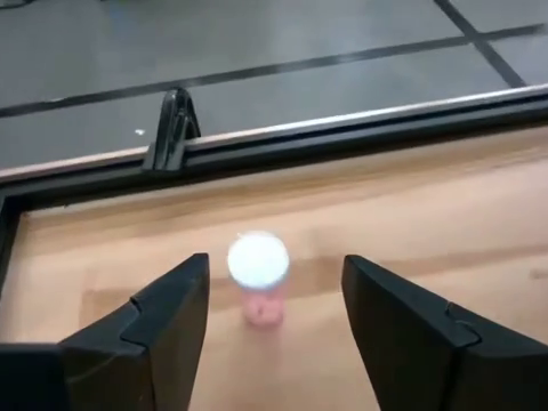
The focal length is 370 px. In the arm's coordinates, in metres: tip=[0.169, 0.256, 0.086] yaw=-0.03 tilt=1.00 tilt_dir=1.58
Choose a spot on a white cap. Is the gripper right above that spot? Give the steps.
White cap: pixel (258, 274)
Going straight down, the gripper lands at: (282, 360)
Error right in the picture ≈ -0.009 m
Error up in the picture ≈ 0.018 m
Picture right, in the arm's axes = (cos(yaw), sin(yaw)) = (cos(-0.03), sin(-0.03)) = (1.000, -0.030)
Picture up, in the arm's axes = (-sin(yaw), cos(yaw)) = (0.030, 1.000)
Move = error right × picture right + error up × picture up = -0.009 × (1.000, -0.030) + 0.018 × (0.030, 1.000) = (-0.008, 0.018) m
Goal = tip + move = (0.169, 0.256) + (-0.008, 0.018) = (0.161, 0.274) m
Distance to move = √((-0.008)² + 0.018²) = 0.01970 m
Lined up (within 0.02 m)? 0.01970 < 0.02, so yes
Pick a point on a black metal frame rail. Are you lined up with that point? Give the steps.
Black metal frame rail: pixel (339, 123)
Going straight down, the gripper lands at: (282, 360)
Error right in the picture ≈ 0.048 m
Error up in the picture ≈ 0.156 m
Picture right, in the arm's axes = (cos(yaw), sin(yaw)) = (cos(-0.03), sin(-0.03)) = (1.000, -0.030)
Picture up, in the arm's axes = (-sin(yaw), cos(yaw)) = (0.030, 1.000)
Move = error right × picture right + error up × picture up = 0.048 × (1.000, -0.030) + 0.156 × (0.030, 1.000) = (0.053, 0.155) m
Goal = tip + move = (0.169, 0.256) + (0.053, 0.155) = (0.222, 0.411) m
Distance to move = √(0.053² + 0.155²) = 0.164 m
Lined up (within 0.02 m)? 0.164 ≥ 0.02, so no
